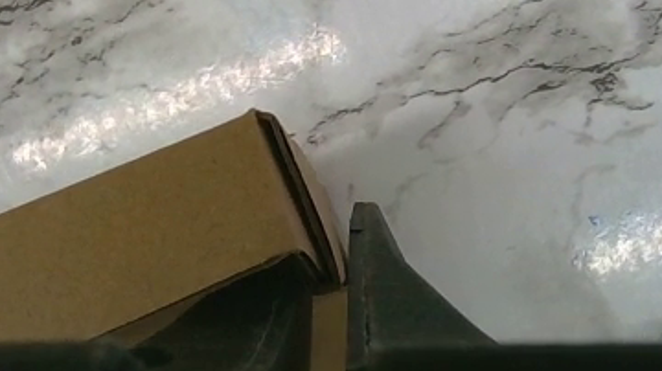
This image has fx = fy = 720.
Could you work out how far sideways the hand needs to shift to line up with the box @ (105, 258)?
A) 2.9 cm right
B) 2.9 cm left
B
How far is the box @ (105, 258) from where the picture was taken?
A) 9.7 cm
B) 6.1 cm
A
